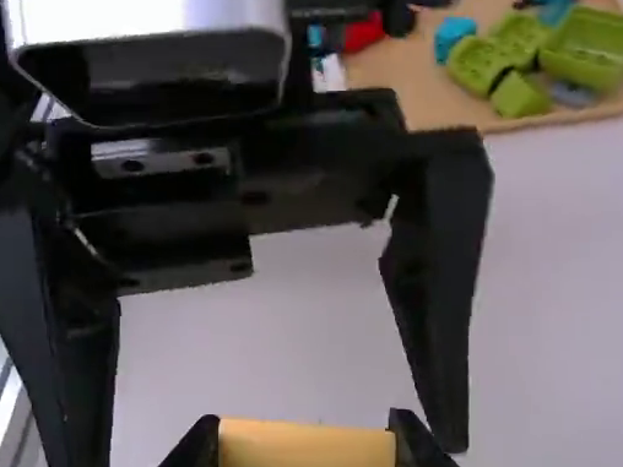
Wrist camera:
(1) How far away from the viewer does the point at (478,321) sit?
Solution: 34.4 centimeters
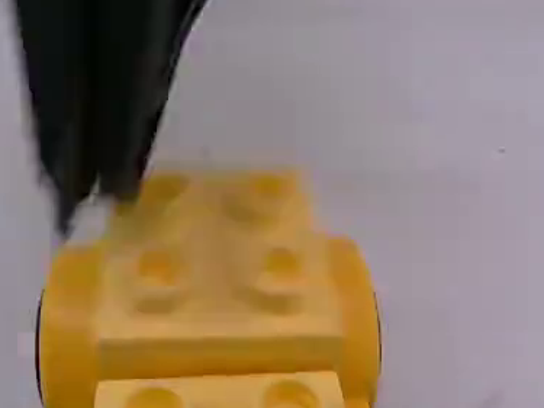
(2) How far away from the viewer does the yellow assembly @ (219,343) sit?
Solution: 7.5 centimeters
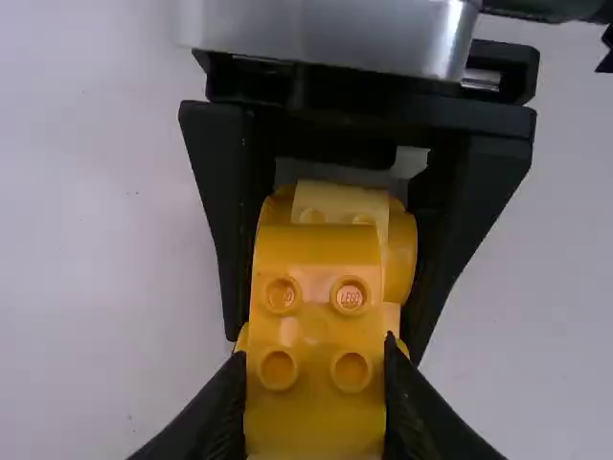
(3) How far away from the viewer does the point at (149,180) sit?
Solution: 16.3 centimeters
